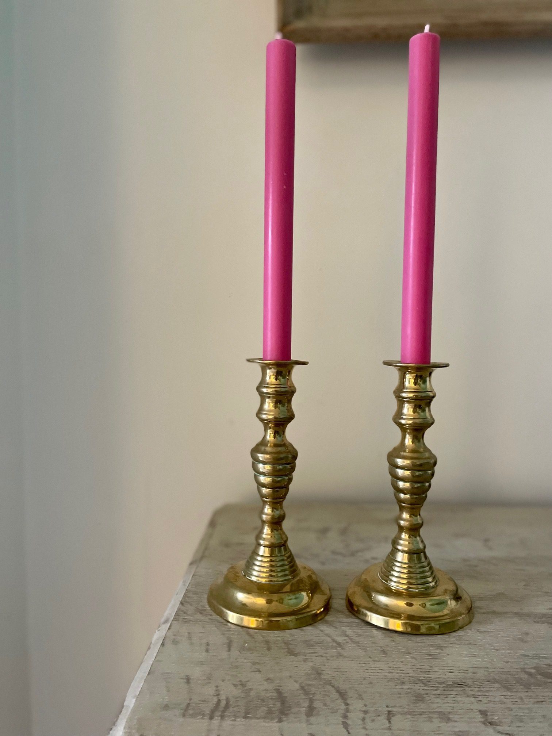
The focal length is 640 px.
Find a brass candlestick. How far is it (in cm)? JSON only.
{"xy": [408, 559], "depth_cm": 48.2}
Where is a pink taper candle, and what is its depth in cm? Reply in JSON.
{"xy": [421, 199], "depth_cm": 47.0}
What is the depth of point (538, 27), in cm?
65.3
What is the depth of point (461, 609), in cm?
47.3
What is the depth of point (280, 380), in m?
0.483
